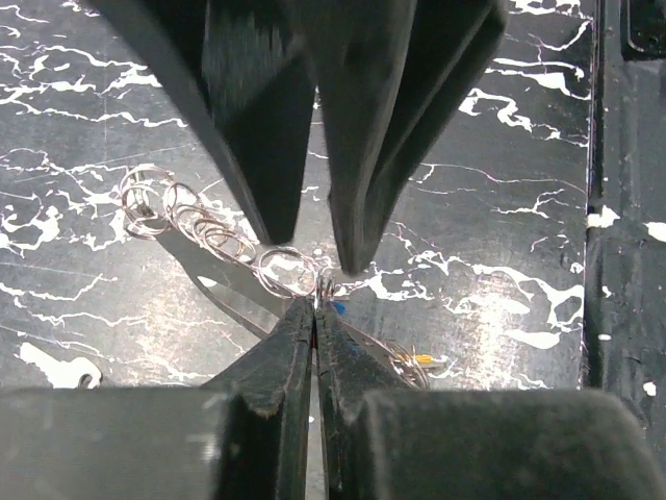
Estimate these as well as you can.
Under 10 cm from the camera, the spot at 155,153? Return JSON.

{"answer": false}

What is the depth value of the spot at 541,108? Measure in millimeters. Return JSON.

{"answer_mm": 295}

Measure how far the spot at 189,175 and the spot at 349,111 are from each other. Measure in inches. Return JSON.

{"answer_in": 8.8}

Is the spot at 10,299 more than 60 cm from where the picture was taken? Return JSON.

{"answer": false}

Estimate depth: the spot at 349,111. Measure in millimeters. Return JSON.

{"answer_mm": 87}

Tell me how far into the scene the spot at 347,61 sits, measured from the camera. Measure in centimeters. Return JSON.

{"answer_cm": 7.7}

